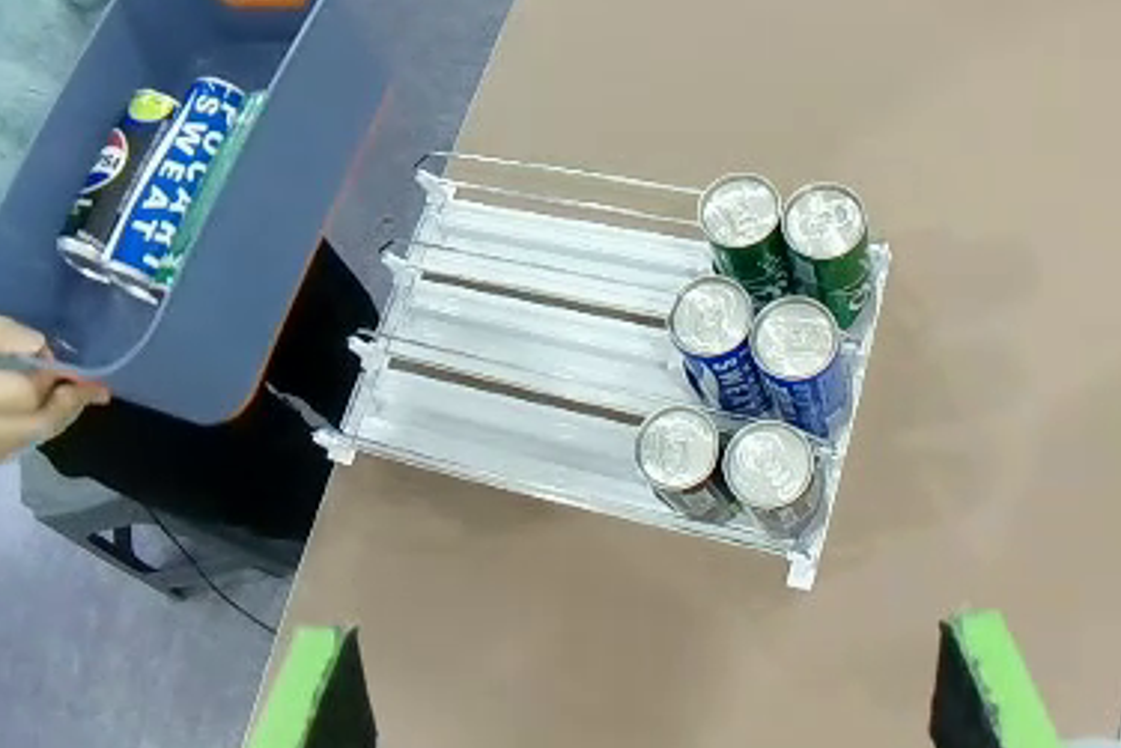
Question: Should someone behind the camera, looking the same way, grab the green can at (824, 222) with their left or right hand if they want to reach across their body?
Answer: left

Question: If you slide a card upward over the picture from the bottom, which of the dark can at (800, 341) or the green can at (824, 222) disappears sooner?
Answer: the dark can

